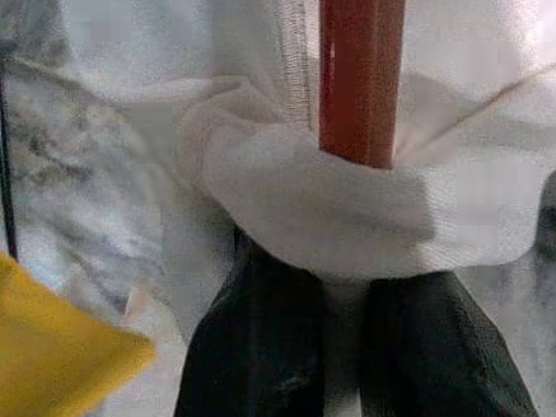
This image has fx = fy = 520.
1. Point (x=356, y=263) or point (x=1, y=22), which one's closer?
point (x=356, y=263)
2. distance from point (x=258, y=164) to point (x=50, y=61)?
around 974 mm
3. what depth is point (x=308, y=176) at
around 60 mm
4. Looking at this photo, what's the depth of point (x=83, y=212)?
around 920 mm
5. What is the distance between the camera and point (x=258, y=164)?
around 63 mm
